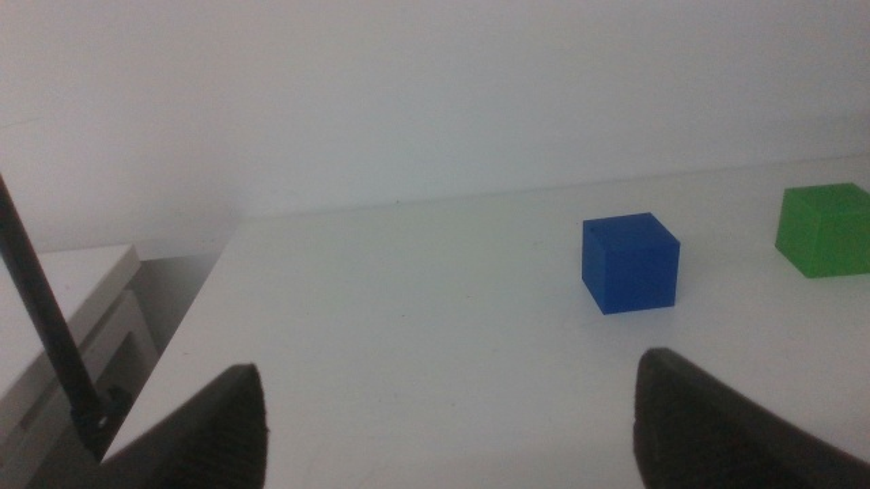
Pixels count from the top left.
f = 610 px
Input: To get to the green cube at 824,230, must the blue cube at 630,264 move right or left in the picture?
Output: right
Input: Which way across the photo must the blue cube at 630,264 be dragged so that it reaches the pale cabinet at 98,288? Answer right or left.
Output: left
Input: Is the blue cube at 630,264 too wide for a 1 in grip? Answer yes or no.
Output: yes
